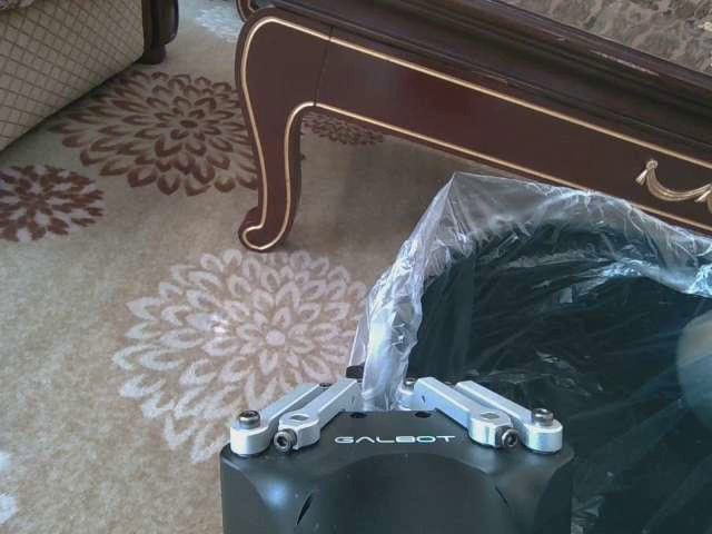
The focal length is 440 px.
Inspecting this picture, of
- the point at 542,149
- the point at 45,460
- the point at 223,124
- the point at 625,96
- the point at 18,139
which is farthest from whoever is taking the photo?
the point at 223,124

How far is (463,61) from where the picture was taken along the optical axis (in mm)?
567

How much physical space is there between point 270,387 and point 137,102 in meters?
0.86

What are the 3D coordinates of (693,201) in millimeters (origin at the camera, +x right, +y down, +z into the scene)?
(523, -112, 675)

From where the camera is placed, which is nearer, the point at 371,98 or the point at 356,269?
the point at 371,98

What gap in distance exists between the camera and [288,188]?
742 mm

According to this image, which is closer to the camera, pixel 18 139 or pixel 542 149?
pixel 542 149

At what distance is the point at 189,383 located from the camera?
0.61 meters

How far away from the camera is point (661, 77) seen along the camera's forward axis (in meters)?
0.53

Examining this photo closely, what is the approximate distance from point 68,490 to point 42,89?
73.7 centimetres

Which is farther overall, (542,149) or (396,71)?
(542,149)

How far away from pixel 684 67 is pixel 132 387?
0.82 m

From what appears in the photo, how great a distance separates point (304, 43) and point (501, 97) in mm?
274

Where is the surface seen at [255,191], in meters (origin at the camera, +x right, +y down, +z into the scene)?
(-0.223, -0.180, 0.959)

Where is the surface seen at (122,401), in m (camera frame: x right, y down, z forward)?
(-0.308, 0.167, 0.573)

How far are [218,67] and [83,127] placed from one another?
1.755ft

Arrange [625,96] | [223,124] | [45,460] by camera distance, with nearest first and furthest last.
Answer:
[45,460]
[625,96]
[223,124]

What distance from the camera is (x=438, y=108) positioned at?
2.015ft

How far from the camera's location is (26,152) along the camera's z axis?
2.801ft

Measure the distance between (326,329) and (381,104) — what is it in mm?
370

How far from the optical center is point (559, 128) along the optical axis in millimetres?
616

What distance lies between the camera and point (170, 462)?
0.54 meters

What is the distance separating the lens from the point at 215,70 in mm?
1334
